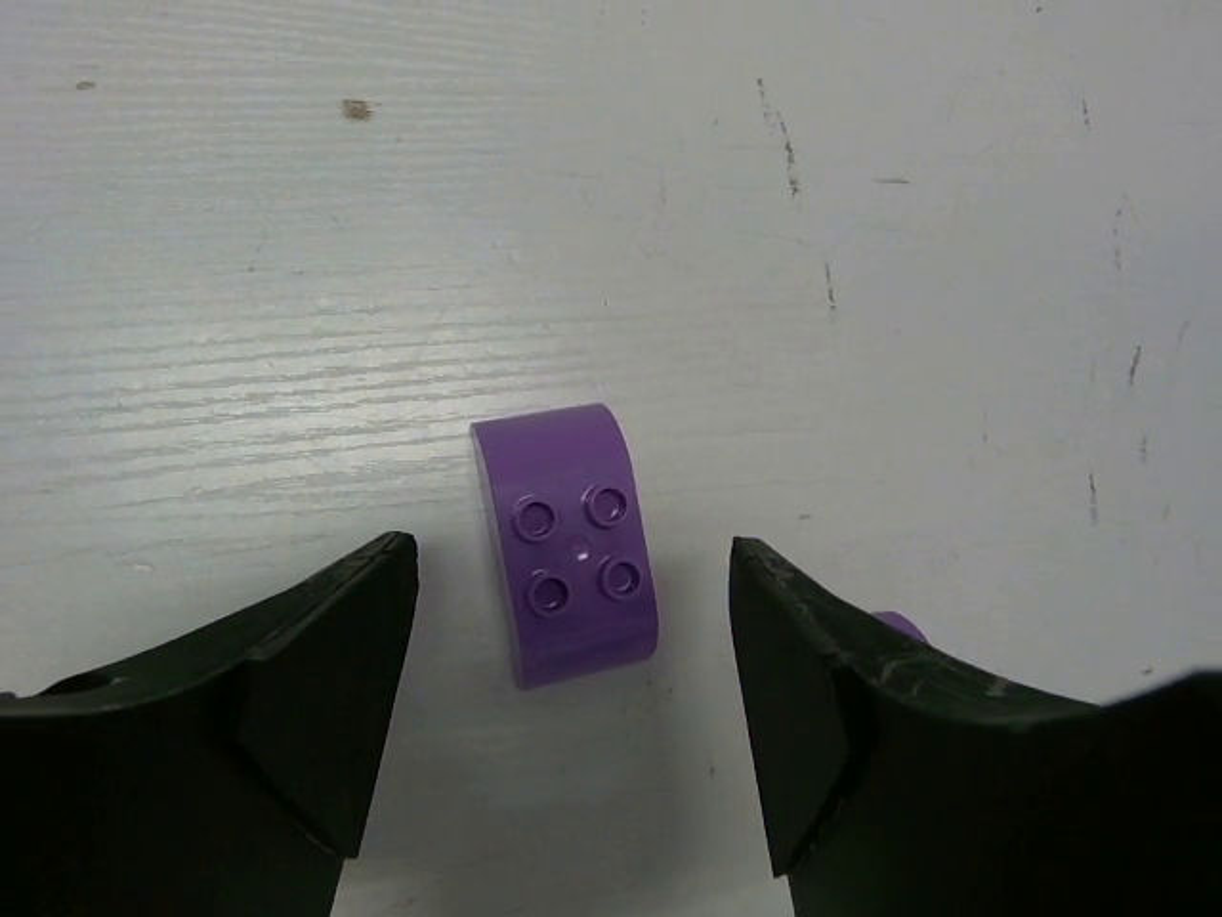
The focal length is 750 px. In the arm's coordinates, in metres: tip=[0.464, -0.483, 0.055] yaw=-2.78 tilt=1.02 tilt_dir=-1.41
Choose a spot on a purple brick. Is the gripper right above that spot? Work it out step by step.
Purple brick: pixel (569, 522)
Going straight down, the gripper lands at: (557, 550)
Gap right in the image ≈ 0.002 m
Gap up in the image ≈ 0.006 m
Image right, in the arm's axes = (cos(yaw), sin(yaw)) = (cos(-2.78), sin(-2.78)) = (-0.935, -0.354)
Image up, in the arm's axes = (-sin(yaw), cos(yaw)) = (0.354, -0.935)
Move = gap right × image right + gap up × image up = 0.002 × (-0.935, -0.354) + 0.006 × (0.354, -0.935) = (0.000, -0.006) m
Goal = tip + move = (0.464, -0.483) + (0.000, -0.006) = (0.464, -0.489) m
Length of the move = √(0.000² + (-0.006)²) = 0.006 m
Lined up (within 0.02 m)? 0.006 < 0.02, so yes
